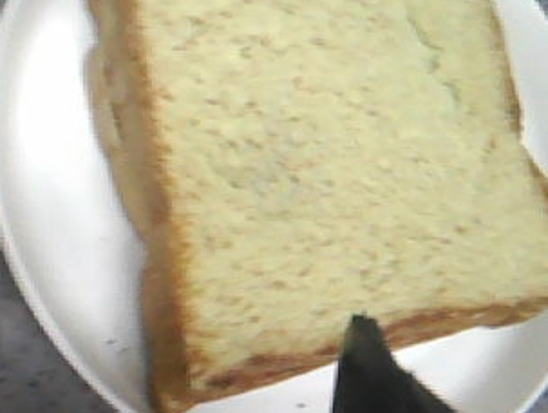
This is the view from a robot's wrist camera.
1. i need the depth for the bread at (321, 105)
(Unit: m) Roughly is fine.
0.23 m or so.
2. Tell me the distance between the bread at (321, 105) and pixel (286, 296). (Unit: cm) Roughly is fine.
I'd say 5 cm.
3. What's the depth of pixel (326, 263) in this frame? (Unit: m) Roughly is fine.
It's about 0.21 m away.
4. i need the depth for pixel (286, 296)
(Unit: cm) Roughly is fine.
Estimated at 21 cm.
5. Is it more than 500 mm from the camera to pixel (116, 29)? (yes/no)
No
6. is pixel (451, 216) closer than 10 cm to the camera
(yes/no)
No
